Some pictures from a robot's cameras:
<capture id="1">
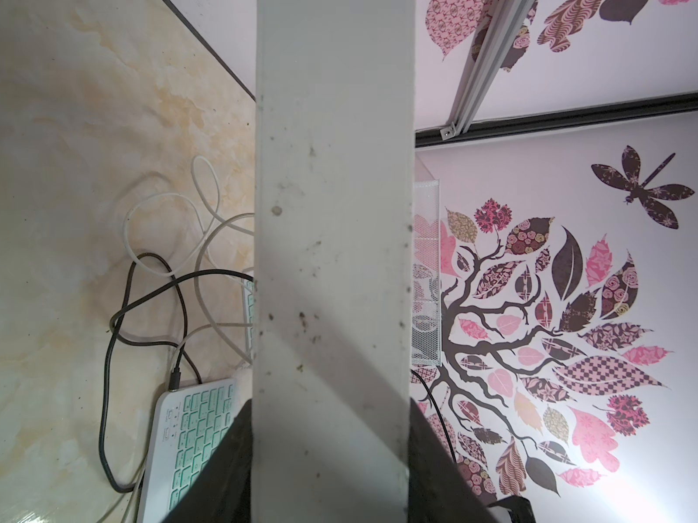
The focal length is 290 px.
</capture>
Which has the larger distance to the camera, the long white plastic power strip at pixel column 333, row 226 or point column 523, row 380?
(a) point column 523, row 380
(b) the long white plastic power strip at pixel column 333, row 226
(a) point column 523, row 380

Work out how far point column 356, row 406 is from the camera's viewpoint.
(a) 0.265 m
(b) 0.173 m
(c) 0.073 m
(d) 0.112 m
(c) 0.073 m

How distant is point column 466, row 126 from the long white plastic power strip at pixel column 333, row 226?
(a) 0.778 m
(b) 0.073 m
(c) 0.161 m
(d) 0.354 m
(a) 0.778 m

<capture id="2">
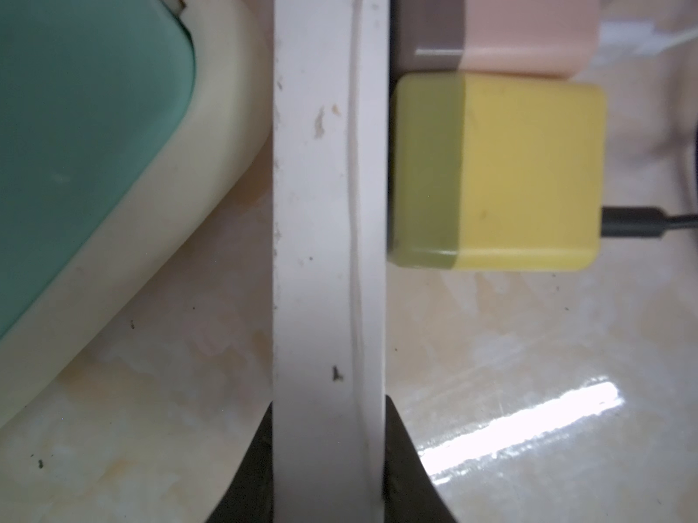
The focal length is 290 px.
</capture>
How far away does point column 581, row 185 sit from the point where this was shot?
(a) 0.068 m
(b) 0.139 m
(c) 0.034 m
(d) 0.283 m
(a) 0.068 m

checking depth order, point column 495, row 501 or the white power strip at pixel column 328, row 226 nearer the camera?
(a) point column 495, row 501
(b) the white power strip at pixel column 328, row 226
(b) the white power strip at pixel column 328, row 226

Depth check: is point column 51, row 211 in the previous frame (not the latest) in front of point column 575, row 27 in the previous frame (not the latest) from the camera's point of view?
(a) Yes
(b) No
(a) Yes

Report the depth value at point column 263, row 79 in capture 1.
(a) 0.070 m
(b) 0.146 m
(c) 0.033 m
(a) 0.070 m

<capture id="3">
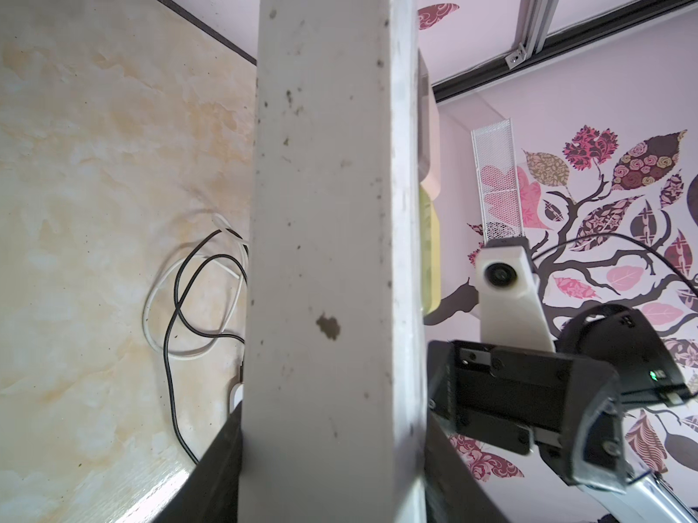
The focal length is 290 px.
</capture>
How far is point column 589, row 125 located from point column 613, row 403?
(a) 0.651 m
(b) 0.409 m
(a) 0.651 m

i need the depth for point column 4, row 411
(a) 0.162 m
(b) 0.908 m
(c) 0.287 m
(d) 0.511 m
(a) 0.162 m

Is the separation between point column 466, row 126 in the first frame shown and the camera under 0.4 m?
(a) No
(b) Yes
(a) No

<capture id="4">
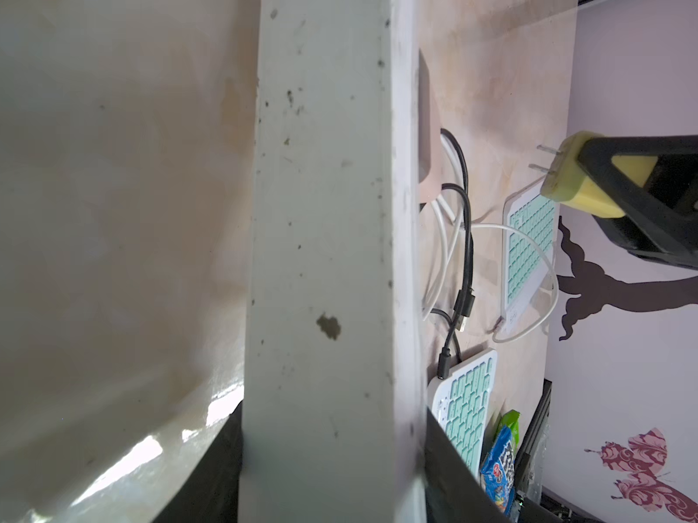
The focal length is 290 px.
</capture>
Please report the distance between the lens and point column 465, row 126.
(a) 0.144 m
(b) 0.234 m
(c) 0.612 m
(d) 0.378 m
(b) 0.234 m

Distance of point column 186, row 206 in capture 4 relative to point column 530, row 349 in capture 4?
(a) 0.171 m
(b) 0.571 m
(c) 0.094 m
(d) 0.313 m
(b) 0.571 m

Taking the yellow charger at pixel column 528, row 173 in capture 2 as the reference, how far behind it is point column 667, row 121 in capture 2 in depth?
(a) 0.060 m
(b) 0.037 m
(b) 0.037 m

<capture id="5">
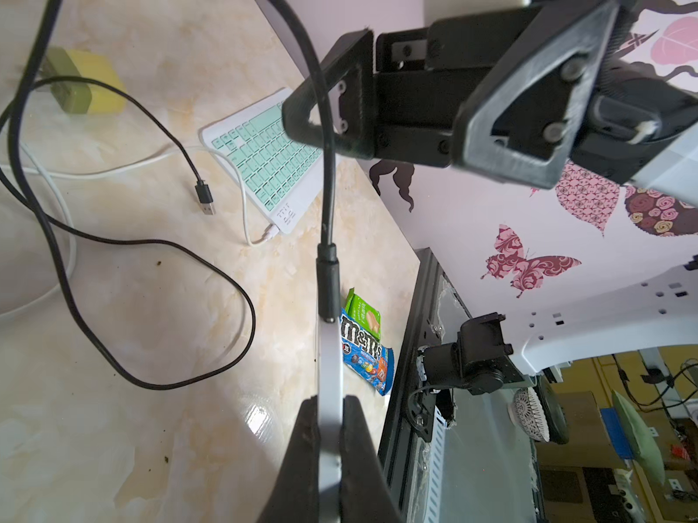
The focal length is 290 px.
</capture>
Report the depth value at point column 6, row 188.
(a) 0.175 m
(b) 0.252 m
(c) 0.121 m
(a) 0.175 m

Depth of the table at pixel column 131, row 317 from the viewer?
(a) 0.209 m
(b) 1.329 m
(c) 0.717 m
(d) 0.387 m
(a) 0.209 m

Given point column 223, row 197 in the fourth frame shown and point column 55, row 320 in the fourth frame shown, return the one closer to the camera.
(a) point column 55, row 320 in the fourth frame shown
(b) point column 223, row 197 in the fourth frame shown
(a) point column 55, row 320 in the fourth frame shown

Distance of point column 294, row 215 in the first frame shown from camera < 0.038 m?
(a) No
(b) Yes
(a) No

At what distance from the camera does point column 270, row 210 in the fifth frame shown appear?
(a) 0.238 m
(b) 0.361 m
(b) 0.361 m

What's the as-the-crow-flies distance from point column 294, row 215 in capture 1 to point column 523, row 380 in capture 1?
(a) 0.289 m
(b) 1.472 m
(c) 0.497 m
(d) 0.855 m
(d) 0.855 m

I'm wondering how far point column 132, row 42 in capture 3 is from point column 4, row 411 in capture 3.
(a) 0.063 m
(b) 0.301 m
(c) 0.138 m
(b) 0.301 m

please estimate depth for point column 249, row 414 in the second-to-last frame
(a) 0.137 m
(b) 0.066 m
(b) 0.066 m

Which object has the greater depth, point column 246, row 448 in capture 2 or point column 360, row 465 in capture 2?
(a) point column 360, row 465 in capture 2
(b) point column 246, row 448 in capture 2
(b) point column 246, row 448 in capture 2

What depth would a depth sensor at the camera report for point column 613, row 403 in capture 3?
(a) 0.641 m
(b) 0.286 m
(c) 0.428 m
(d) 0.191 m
(d) 0.191 m

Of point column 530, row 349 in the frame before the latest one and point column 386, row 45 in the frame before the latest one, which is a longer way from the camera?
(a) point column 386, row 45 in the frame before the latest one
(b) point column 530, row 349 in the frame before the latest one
(b) point column 530, row 349 in the frame before the latest one

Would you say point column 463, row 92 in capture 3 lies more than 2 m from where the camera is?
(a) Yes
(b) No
(b) No

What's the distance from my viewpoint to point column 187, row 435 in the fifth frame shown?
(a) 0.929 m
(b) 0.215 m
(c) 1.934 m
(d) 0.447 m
(b) 0.215 m

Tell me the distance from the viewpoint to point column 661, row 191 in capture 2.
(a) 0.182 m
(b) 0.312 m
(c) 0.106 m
(c) 0.106 m

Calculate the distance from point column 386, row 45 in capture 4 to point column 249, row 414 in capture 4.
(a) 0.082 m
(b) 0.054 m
(a) 0.082 m

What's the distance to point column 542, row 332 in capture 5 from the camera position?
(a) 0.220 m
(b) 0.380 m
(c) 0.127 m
(b) 0.380 m

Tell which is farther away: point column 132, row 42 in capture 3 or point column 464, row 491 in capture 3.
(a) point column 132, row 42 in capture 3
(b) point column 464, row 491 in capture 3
(a) point column 132, row 42 in capture 3

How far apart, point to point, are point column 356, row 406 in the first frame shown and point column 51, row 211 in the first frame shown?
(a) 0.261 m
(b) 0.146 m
(a) 0.261 m

